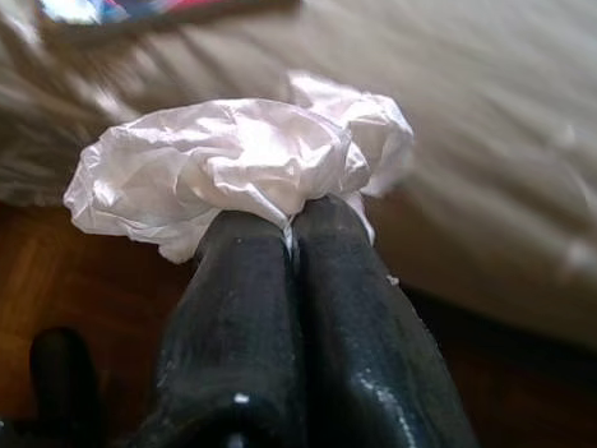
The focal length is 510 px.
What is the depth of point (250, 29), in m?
0.314
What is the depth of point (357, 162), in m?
0.101
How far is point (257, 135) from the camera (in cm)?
9.5
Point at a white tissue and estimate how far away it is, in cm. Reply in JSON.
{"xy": [158, 176], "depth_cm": 10.2}
